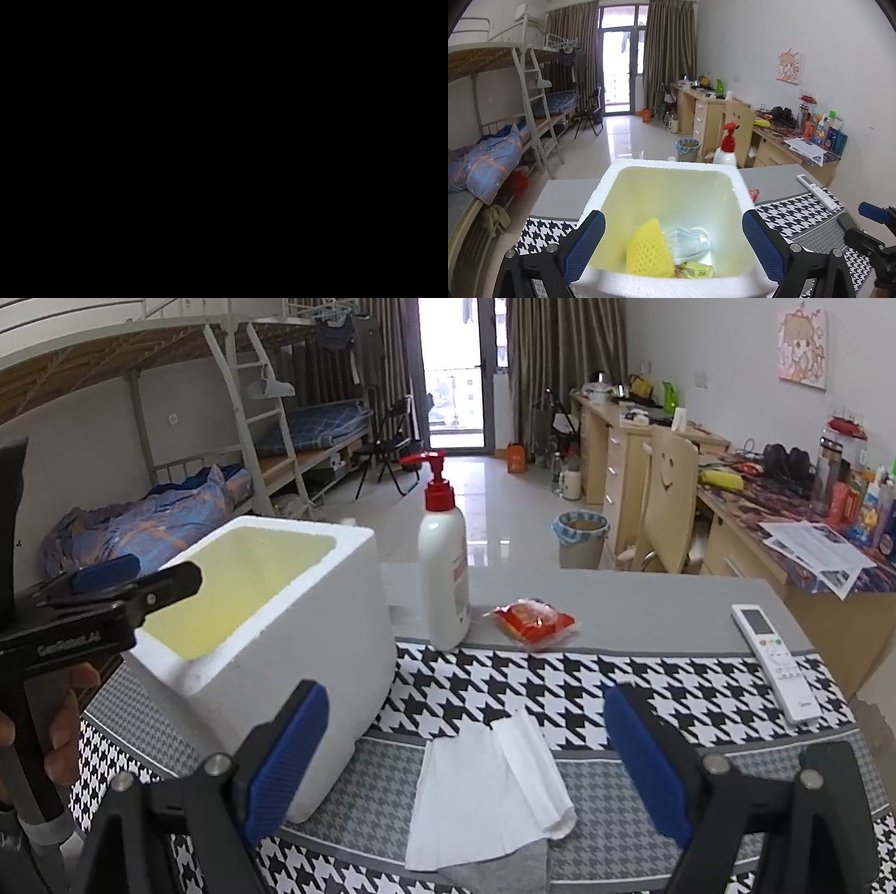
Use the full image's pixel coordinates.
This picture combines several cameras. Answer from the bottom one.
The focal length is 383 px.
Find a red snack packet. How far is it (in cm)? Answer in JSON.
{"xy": [533, 622], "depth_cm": 39.0}
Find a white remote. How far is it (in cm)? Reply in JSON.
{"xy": [773, 655], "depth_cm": 31.4}
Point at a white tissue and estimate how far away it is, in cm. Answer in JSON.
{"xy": [485, 793], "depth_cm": 24.5}
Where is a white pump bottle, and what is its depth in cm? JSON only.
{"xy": [443, 569], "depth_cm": 34.2}
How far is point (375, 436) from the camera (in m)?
3.618
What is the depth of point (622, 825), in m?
0.221
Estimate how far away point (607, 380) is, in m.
2.912
